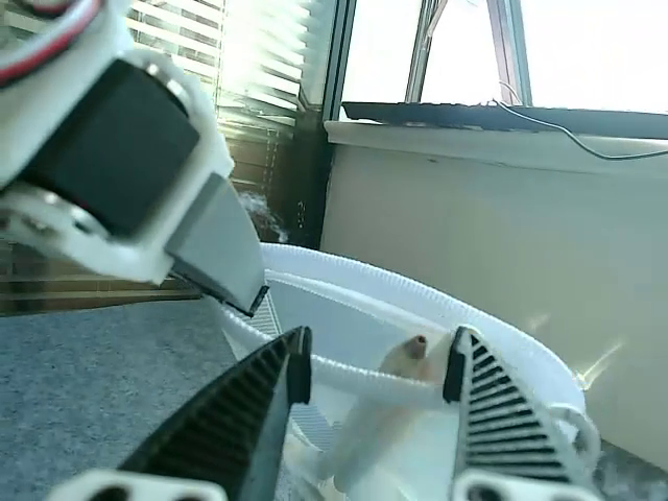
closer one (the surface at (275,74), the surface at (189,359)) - The surface at (189,359)
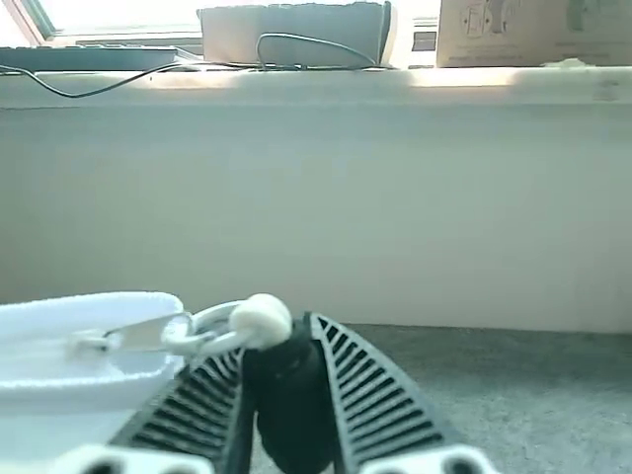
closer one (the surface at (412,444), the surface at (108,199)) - The surface at (412,444)
